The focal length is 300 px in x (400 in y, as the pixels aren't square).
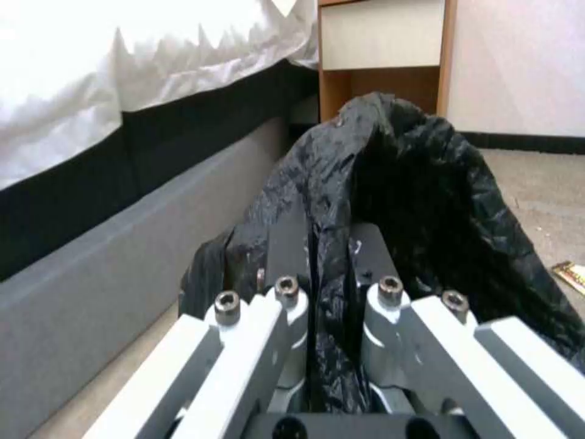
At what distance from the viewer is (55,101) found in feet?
1.26

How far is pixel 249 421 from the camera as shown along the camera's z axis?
64mm

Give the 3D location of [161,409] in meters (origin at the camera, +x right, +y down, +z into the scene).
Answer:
(-0.027, 0.030, 0.062)

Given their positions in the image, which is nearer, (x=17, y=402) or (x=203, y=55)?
(x=17, y=402)

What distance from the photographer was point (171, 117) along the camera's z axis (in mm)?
620

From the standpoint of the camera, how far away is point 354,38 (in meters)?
0.97

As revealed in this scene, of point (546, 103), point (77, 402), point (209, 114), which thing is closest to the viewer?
point (77, 402)

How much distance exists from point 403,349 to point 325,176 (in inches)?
2.36

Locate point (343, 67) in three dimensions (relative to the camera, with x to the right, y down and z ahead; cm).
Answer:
(18.0, -39.0, 102.2)

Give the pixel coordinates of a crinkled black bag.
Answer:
(426, 201)

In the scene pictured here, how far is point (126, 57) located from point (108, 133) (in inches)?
3.60

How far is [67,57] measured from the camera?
38.5 centimetres

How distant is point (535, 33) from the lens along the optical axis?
1002 mm

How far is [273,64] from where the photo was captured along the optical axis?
0.94 metres

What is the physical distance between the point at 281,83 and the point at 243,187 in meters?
0.31

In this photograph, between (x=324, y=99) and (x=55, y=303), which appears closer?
(x=55, y=303)

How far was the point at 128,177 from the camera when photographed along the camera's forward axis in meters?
0.55

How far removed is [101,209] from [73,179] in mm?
59
